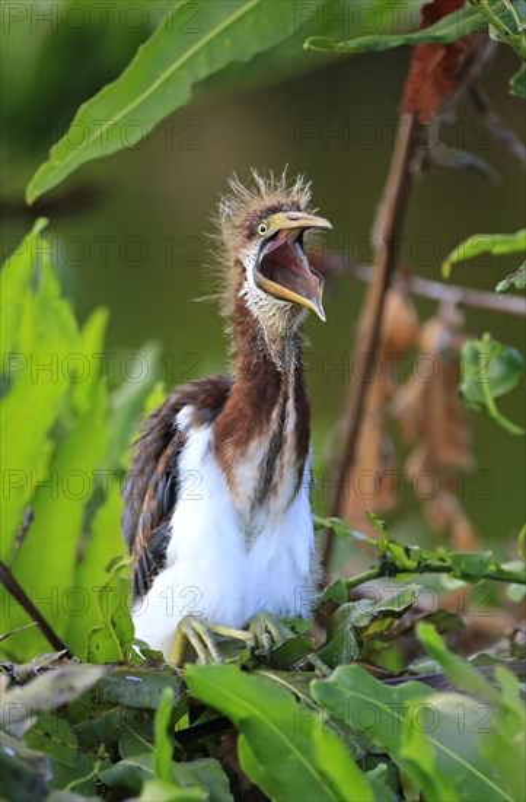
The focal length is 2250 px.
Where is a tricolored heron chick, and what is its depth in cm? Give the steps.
Position in the image: (232, 444)
Edges: (179, 658), (284, 181)
Apparent size = √((284 - 179)² + (658 - 181)²) = 488 px
Real size ≈ 23.5 cm
Distance = focal length × real size / apparent size = 2250 × 23.5 / 488 = 108.4 cm
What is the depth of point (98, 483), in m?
1.185
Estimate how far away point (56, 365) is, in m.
1.150
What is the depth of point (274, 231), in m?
1.067
